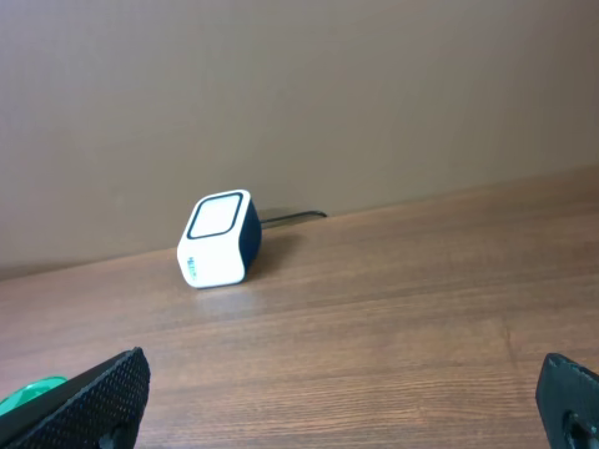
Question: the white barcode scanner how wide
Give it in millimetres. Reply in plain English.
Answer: My estimate is 111 millimetres.

